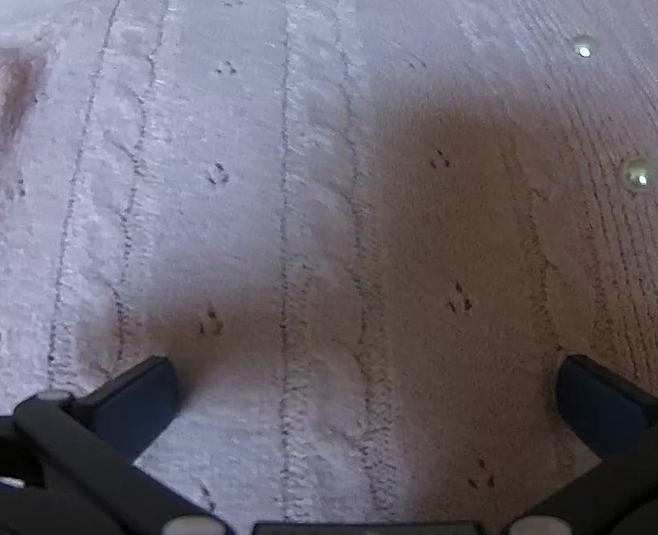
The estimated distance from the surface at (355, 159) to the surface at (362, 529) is 13.9 cm.
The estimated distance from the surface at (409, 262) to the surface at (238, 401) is 6.1 cm.
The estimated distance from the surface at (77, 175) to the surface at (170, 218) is 4.1 cm.
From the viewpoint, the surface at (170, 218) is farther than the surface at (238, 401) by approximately 2.9 cm.
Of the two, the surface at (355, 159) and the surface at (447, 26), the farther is the surface at (447, 26).
